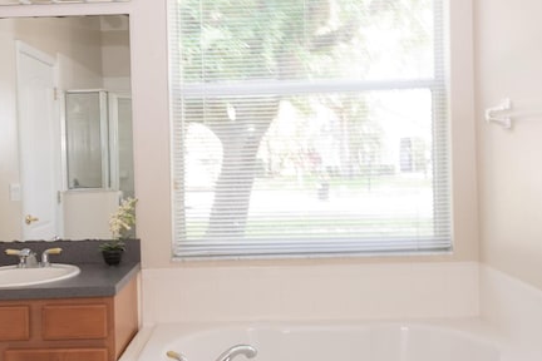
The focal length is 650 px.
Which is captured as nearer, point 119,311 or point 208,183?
point 119,311

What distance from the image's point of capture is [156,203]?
3011 millimetres

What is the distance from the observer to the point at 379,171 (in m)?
3.09

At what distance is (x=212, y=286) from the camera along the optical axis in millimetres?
3048

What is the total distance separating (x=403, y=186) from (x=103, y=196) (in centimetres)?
141

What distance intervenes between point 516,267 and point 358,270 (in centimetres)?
71

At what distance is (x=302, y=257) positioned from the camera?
10.0ft

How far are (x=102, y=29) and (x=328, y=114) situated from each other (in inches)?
44.7

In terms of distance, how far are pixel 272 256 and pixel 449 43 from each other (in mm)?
1289

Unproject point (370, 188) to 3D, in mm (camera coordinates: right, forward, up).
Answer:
(470, 3093, -37)

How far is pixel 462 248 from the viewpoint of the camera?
3091mm

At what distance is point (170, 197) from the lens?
3.02 meters

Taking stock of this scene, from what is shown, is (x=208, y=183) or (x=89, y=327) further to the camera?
(x=208, y=183)

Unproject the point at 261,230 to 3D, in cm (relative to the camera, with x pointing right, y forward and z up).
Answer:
(-5, 310, -24)

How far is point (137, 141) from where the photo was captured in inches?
118

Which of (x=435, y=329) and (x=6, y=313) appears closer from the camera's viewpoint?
(x=6, y=313)

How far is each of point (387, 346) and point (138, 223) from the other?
4.09ft

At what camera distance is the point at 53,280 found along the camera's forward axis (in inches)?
102

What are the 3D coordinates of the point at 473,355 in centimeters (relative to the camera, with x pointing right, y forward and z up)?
(83, 273, -71)

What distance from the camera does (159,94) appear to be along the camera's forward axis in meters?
2.99

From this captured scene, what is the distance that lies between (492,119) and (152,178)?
4.94 ft
